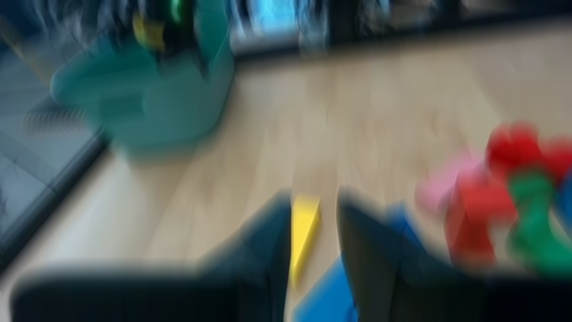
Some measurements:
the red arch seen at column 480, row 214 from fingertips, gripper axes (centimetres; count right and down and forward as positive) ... +11.5, +4.0, +6.9
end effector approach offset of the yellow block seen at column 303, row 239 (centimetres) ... 11.7
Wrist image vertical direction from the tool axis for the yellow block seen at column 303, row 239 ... down
